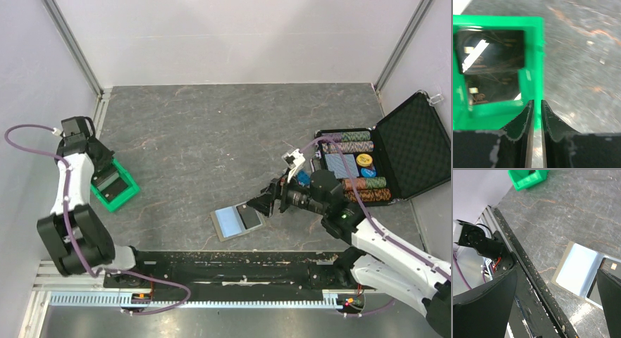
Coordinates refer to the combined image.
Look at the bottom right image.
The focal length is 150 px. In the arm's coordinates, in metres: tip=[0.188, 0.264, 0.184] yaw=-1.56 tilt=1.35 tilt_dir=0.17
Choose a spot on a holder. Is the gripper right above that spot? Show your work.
Holder: at (578, 267)
Where the gripper would land: (608, 294)
Gap right in the image ~ -0.049 m
Gap up in the image ~ 0.057 m
Image right, in the arm's axes = (cos(yaw), sin(yaw)) = (cos(-1.56), sin(-1.56)) = (0.011, -1.000)
Image up, in the arm's axes = (-sin(yaw), cos(yaw)) = (1.000, 0.011)
Move = gap right * image right + gap up * image up = -0.049 * (0.011, -1.000) + 0.057 * (1.000, 0.011) = (0.056, 0.050) m
Target = tip + move = (0.188, 0.264) + (0.056, 0.050) = (0.244, 0.314) m
Distance to move = sqrt(0.056**2 + 0.050**2) = 0.075 m
Lined up (within 0.02 m)? 0.075 >= 0.02, so no
